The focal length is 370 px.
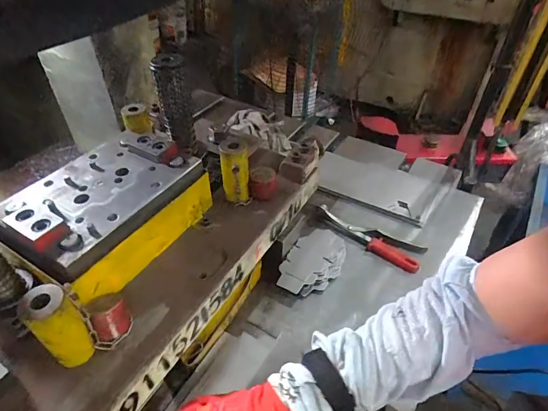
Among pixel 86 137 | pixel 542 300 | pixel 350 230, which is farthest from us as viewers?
pixel 86 137

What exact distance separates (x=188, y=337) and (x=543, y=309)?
35.9 cm

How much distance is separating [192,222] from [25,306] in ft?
0.796

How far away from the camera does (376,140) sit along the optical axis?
1310mm

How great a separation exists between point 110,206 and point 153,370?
0.649 ft

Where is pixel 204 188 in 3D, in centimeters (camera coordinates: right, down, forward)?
(-10.2, -2.5, 54.3)

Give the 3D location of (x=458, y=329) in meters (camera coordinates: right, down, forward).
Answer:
(0.164, 0.111, 0.328)

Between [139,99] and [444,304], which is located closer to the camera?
[444,304]

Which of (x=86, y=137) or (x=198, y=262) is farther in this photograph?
(x=86, y=137)

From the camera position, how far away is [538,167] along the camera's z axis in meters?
1.496

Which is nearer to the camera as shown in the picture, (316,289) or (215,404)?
(215,404)

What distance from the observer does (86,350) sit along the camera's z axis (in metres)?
0.389

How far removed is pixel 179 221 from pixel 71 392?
0.230 meters

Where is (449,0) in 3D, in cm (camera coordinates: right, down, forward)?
(99.4, -116.1, 209.2)

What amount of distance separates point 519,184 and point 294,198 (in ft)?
4.593

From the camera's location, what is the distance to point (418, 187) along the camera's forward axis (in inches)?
31.96

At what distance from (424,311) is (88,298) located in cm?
35.5

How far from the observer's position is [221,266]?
1.633 feet

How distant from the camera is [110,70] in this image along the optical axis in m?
0.899

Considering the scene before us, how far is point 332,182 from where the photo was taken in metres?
0.798

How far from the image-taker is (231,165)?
1.762ft

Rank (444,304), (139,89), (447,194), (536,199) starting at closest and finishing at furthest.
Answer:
(444,304) → (447,194) → (139,89) → (536,199)

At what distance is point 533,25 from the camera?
714 millimetres
